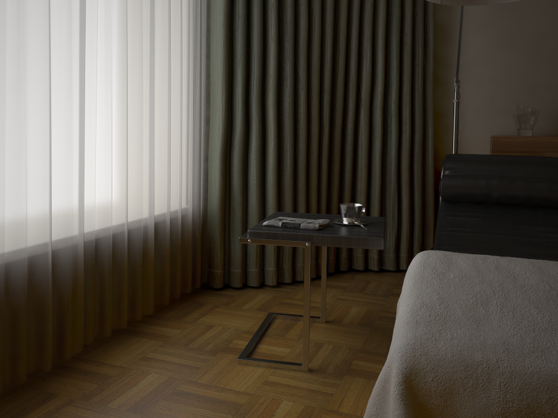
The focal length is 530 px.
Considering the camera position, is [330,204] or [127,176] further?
[330,204]

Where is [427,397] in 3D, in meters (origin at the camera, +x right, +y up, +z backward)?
(0.36, -0.46, -1.35)

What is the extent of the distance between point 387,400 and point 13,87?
4.85 feet

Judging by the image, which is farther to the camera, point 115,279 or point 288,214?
point 288,214

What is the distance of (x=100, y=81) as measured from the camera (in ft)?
6.94

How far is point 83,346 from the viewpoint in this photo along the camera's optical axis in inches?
89.3

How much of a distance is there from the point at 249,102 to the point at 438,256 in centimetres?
159

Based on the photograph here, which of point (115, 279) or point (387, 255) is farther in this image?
point (387, 255)

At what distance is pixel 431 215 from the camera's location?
3.53 meters

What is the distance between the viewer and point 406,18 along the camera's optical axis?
3.31 meters

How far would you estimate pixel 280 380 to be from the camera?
6.57ft

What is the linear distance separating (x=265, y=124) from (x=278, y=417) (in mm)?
1696

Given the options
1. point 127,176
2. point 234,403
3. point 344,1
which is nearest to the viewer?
point 234,403

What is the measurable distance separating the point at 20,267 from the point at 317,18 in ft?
6.90

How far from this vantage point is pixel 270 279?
10.1 feet

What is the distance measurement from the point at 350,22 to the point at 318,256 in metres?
1.45

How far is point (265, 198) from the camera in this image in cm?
306

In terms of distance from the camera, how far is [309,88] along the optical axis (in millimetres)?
3114

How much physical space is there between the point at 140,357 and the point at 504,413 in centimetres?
139

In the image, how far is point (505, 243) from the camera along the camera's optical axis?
2.37 m

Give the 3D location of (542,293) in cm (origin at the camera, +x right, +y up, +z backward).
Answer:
(72, -23, -150)

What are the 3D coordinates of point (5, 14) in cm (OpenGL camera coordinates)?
(-87, 62, -164)

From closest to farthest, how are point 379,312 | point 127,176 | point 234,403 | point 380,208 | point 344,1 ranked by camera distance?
point 234,403, point 127,176, point 379,312, point 344,1, point 380,208
